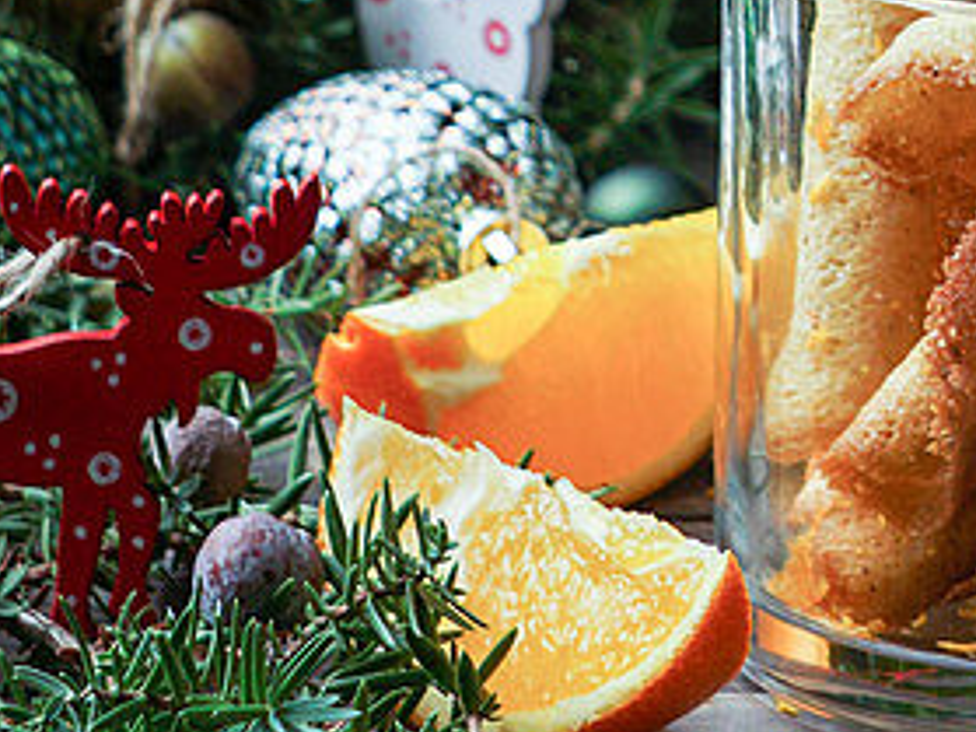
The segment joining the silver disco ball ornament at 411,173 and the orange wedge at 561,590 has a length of 0.110 meters.
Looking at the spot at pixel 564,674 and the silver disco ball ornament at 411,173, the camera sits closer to the spot at pixel 564,674.
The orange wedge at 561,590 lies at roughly 0.607 meters from the camera.
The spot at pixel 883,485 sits 0.592 meters from the camera.
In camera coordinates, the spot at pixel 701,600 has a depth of 0.595 meters.
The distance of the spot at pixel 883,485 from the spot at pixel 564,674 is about 0.043 meters.
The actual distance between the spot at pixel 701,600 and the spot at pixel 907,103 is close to 0.059 meters.
